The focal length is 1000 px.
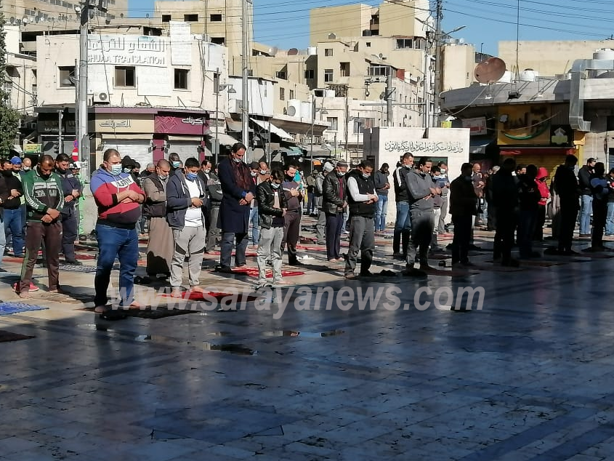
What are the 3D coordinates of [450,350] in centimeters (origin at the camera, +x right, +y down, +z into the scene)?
(133, 111, 928)

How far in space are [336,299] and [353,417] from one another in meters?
5.93

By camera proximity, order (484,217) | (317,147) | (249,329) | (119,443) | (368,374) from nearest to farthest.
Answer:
(119,443), (368,374), (249,329), (484,217), (317,147)

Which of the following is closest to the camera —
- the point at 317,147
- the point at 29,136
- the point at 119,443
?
the point at 119,443

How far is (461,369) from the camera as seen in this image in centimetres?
841

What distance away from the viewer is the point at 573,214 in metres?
19.2

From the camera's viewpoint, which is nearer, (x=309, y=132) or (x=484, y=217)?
(x=484, y=217)

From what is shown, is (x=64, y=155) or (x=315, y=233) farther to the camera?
(x=315, y=233)

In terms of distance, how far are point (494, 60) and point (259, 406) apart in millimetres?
38642

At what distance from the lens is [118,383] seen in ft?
25.6

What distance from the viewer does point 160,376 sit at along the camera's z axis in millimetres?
8067

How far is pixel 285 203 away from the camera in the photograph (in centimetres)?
1571

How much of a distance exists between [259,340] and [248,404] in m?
2.62

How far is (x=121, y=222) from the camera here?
1114 cm

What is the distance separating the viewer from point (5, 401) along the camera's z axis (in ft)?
23.5

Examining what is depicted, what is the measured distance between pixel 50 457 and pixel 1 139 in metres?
46.7

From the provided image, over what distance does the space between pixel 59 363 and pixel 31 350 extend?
0.71 meters

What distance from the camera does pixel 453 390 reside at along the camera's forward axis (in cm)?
764

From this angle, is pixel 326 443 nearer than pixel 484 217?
Yes

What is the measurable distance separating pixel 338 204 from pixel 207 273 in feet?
9.49

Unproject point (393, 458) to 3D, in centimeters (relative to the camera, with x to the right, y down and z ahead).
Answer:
(50, 132, 582)

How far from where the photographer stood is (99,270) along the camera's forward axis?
1120 cm

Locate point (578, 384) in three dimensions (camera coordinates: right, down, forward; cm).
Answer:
(214, 121, 789)
